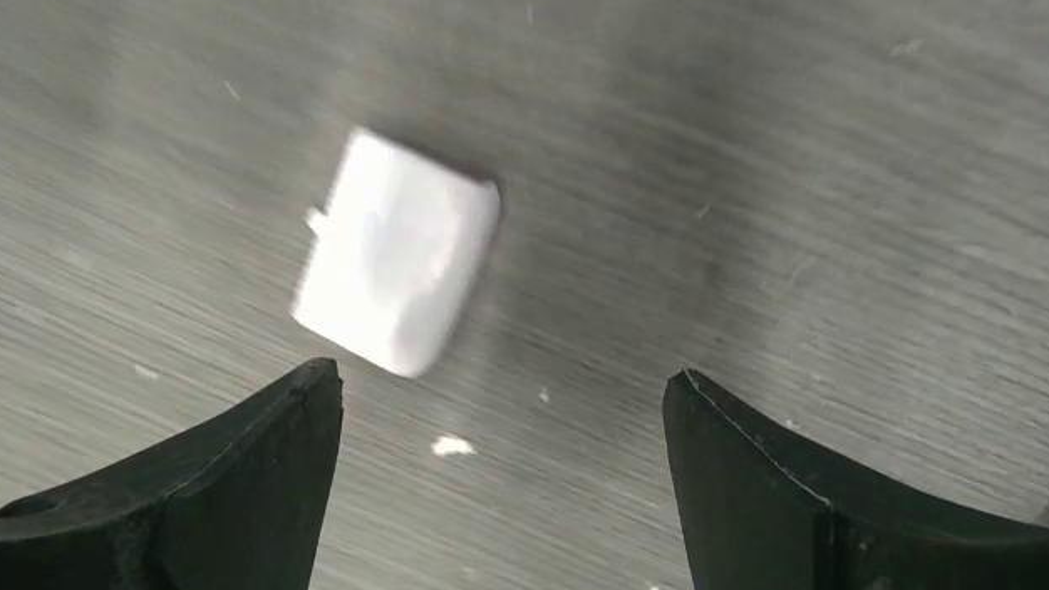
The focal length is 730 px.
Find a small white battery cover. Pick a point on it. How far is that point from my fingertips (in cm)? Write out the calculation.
Where the fingertips would meet: pixel (500, 379), depth ≈ 14.9 cm
Small white battery cover: pixel (404, 227), depth ≈ 16.3 cm
Ahead = object depth − fingertip depth = 16.3 − 14.9 = 1.4 cm
Right of the fingertips ≈ -2.2 cm
Down from the fingertips ≈ -3.3 cm
Straight-line distance = √(ahead² + right² + down²) = √(1.4² + (-2.2)² + (-3.3)²) = 4.2 cm
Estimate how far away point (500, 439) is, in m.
0.178
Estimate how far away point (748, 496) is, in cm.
9.6
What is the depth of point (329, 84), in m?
0.158
